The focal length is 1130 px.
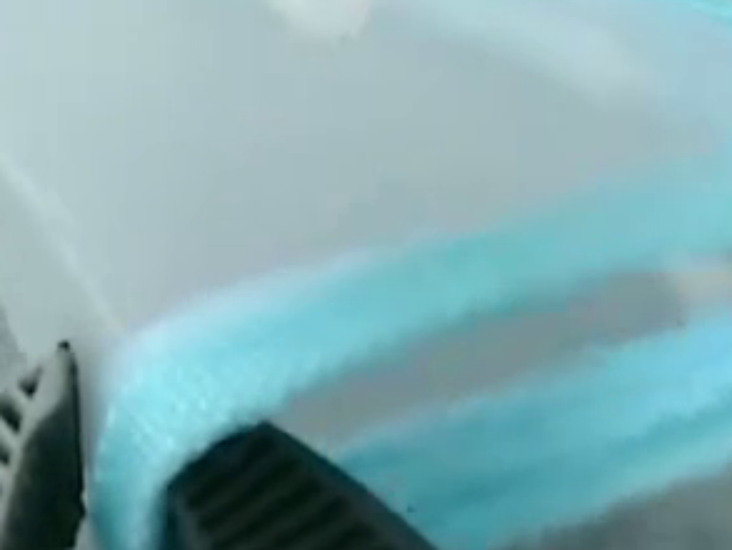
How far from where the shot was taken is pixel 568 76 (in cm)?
21.4

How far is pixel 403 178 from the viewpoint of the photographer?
19.5cm

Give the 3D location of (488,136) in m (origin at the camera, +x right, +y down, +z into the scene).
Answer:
(0.021, -0.025, 0.203)

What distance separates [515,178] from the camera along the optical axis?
0.650 feet

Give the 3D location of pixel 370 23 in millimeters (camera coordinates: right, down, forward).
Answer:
(1, -49, 218)

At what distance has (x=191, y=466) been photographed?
10.8 centimetres

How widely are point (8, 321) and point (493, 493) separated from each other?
11.3cm

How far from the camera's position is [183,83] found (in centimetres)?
20.5

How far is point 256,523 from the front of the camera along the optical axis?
100mm

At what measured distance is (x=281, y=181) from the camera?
0.190m

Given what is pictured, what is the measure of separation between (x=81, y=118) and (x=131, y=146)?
0.012 meters

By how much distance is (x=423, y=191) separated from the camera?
0.194 meters

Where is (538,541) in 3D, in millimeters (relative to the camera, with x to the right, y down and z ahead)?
(29, 46, 205)

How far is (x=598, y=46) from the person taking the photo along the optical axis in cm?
21.9

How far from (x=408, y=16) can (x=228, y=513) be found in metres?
0.140

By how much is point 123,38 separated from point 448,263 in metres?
0.118
